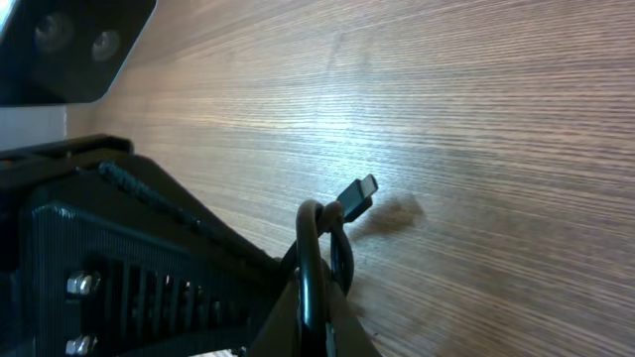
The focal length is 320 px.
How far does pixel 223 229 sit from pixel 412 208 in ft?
0.458

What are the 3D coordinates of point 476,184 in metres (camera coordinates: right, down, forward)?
(0.097, 0.004, 0.193)

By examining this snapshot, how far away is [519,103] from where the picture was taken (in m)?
0.190

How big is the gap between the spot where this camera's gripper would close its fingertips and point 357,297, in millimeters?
136

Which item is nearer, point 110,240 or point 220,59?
point 110,240

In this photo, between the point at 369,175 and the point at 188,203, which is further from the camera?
the point at 369,175

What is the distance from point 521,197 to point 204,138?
1.091 ft

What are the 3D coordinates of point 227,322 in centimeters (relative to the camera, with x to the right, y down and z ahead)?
(-2.7, 4.5, 10.0)

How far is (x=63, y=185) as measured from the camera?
0.281ft

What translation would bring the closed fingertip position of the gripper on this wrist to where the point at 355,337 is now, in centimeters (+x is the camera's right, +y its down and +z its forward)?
(0.8, -0.4, -3.3)

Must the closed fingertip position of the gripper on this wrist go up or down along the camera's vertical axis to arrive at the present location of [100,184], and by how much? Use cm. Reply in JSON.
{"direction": "up", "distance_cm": 3.3}

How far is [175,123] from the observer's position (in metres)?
0.448

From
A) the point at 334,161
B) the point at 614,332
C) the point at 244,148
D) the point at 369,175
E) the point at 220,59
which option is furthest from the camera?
the point at 220,59

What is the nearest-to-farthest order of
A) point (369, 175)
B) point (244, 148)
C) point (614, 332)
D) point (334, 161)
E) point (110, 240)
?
point (110, 240)
point (614, 332)
point (369, 175)
point (334, 161)
point (244, 148)

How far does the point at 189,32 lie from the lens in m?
0.502

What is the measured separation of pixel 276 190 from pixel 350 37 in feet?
0.504

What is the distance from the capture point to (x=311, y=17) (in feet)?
1.081

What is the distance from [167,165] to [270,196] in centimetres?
20.9

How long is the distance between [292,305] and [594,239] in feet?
0.530

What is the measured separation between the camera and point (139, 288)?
90 millimetres

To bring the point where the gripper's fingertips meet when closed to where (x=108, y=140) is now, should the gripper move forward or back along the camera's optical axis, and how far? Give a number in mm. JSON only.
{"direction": "forward", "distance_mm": 41}

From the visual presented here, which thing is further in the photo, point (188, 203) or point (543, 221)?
point (543, 221)

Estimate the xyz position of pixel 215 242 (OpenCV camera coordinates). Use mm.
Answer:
(-32, 21, 105)

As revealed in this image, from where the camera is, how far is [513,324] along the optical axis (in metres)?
0.164

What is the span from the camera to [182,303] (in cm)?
9.5

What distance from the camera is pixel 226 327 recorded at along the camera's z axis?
0.100 metres

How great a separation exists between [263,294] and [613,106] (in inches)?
7.65
